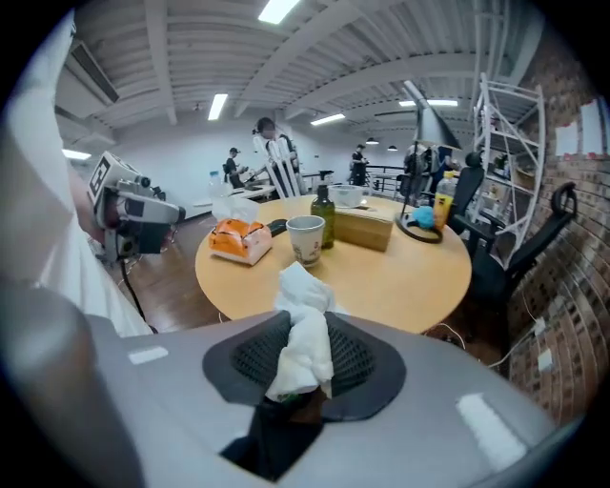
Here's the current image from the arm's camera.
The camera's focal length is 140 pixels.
Of the spot at (272, 322) and the spot at (340, 281), which lies nearer to the camera?
spot at (272, 322)
Need to know the nearer one: the spot at (210, 246) or the spot at (404, 295).
spot at (404, 295)
Camera-to-spot at (423, 231) range? Measure in m. Number only.
0.393
the spot at (234, 316) further than 0.4m from cam
Reply YES or NO.
NO
